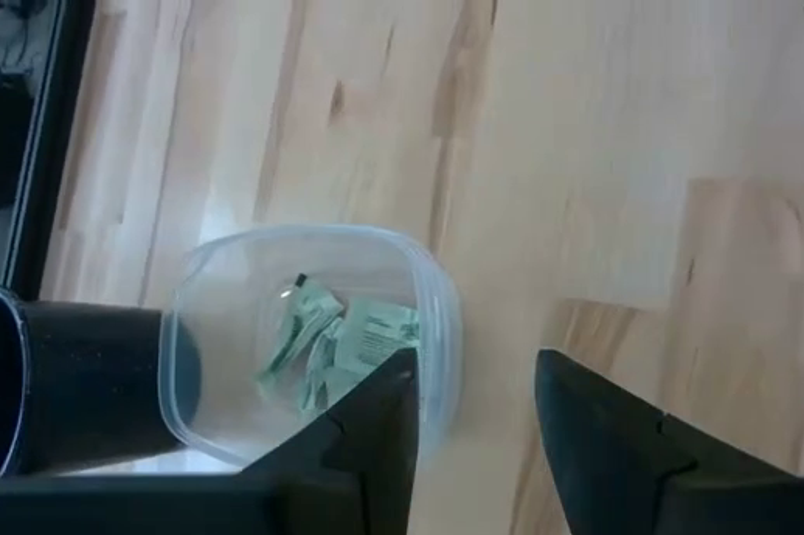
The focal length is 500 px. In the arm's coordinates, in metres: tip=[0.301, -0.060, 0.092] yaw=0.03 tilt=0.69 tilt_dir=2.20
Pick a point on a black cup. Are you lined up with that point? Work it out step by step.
Black cup: pixel (47, 374)
Where the gripper would land if lowered straight down: (562, 378)
Error right in the picture ≈ -0.209 m
Error up in the picture ≈ 0.003 m
Picture right, in the arm's axes = (cos(yaw), sin(yaw)) = (cos(0.03), sin(0.03)) = (1.000, 0.030)
Picture up, in the arm's axes = (-sin(yaw), cos(yaw)) = (-0.030, 1.000)
Move = error right × picture right + error up × picture up = -0.209 × (1.000, 0.030) + 0.003 × (-0.030, 1.000) = (-0.209, -0.003) m
New position = tip + move = (0.301, -0.060) + (-0.209, -0.003) = (0.092, -0.063) m
Distance to move = √((-0.209)² + (-0.003)²) = 0.209 m
Lined up (within 0.02 m)? 0.209 ≥ 0.02, so no
